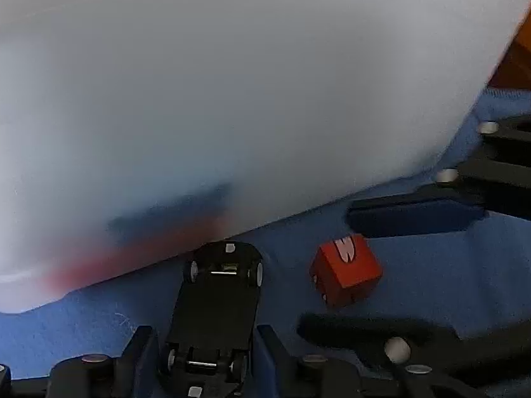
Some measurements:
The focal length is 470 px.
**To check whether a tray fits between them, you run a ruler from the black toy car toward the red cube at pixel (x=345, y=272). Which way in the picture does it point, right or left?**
right

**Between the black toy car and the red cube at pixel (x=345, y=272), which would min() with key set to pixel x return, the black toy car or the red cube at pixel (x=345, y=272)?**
the black toy car

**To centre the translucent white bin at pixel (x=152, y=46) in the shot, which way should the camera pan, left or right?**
left

